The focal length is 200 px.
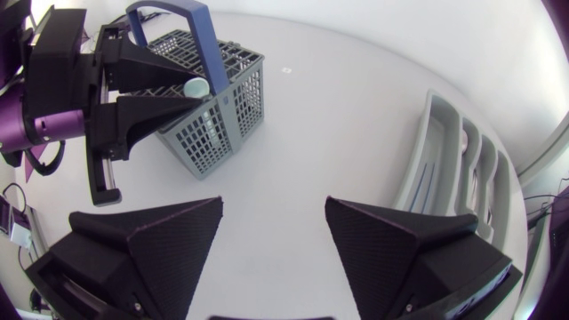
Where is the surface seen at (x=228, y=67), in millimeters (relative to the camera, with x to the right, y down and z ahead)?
(-54, -94, 212)

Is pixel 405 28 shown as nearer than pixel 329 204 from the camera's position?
No

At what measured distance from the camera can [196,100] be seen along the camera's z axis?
16.2 cm

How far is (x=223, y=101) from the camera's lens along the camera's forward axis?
202mm

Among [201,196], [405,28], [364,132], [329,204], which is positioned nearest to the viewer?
[329,204]

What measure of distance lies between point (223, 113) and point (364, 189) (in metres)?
0.209

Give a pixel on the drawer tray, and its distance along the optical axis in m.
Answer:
(427, 151), 0.292 m

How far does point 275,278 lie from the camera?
202 mm

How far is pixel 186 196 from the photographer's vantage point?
254 millimetres

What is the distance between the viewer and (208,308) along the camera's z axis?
17.8 cm

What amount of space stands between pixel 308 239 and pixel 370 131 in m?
0.204

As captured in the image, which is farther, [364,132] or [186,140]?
[364,132]

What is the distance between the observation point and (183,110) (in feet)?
0.489

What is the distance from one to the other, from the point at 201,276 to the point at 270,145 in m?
0.207

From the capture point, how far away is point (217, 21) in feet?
1.828

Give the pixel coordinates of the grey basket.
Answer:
(223, 116)

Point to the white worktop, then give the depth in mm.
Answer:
(338,133), 311 mm

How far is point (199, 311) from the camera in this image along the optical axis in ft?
0.569

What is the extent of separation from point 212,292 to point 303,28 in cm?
63.5

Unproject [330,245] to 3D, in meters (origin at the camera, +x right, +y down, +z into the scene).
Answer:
(0.066, 0.118, 0.222)
